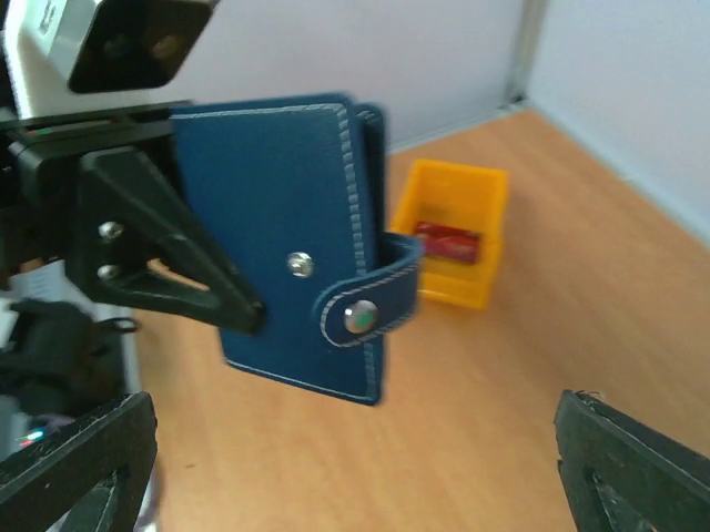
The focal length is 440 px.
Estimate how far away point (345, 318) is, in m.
0.121
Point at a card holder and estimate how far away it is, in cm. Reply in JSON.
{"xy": [284, 174], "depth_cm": 12.9}
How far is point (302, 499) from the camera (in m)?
0.406
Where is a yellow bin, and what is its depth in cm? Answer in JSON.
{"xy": [459, 196], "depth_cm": 58.7}
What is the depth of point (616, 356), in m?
0.467
